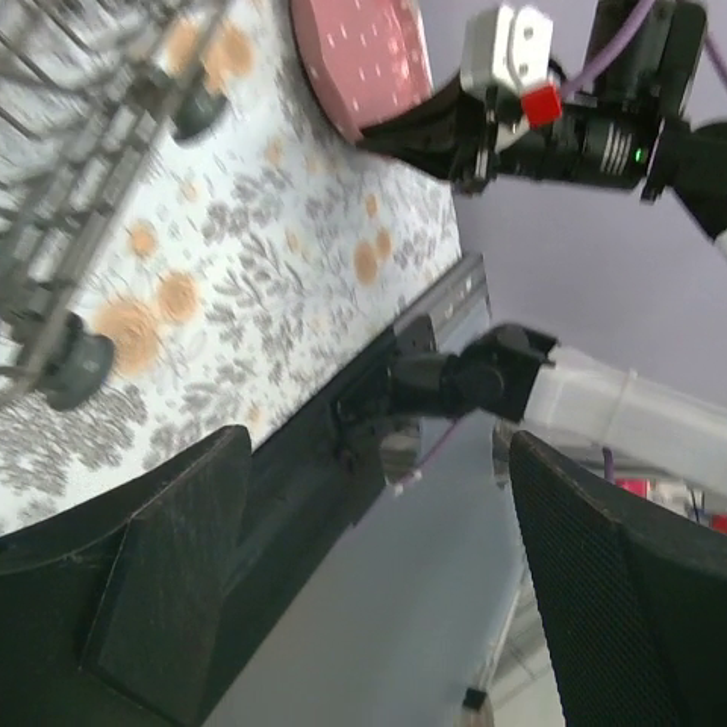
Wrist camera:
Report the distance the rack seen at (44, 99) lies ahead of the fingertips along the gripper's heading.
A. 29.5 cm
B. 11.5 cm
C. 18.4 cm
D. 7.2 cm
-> C.
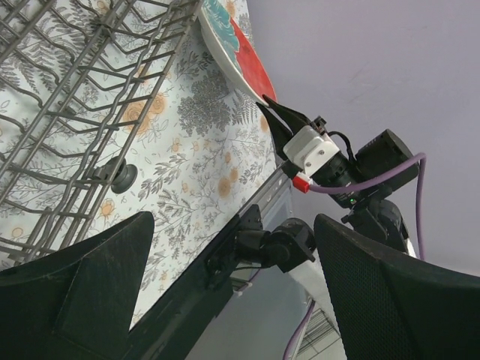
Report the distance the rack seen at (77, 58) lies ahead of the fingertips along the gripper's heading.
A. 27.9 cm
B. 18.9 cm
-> B.
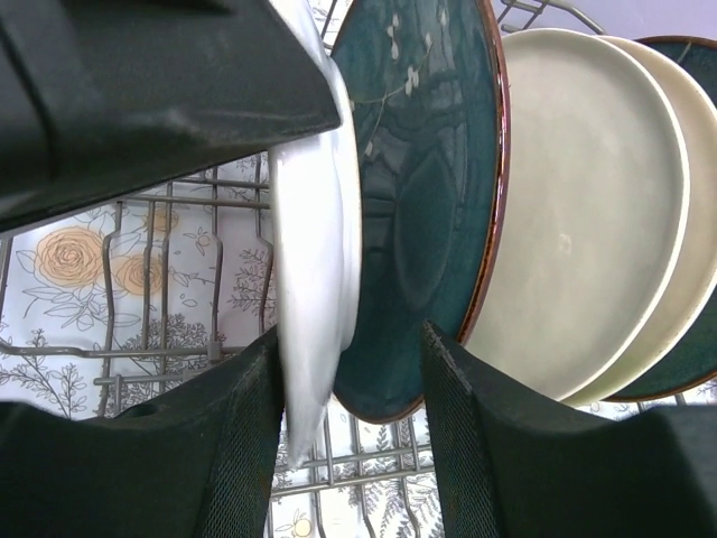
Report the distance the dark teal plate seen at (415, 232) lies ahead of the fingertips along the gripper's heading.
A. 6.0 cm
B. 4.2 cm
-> B.
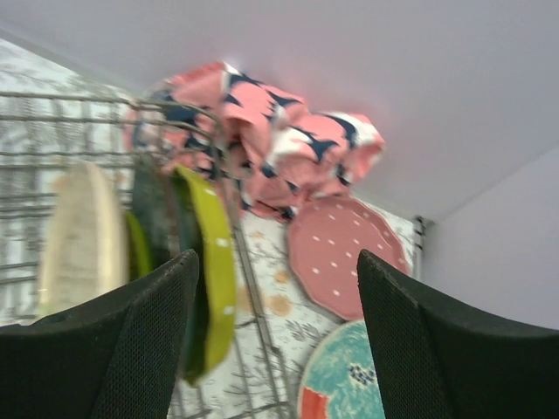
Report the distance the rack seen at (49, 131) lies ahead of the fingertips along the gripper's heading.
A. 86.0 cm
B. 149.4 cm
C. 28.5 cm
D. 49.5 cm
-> C.
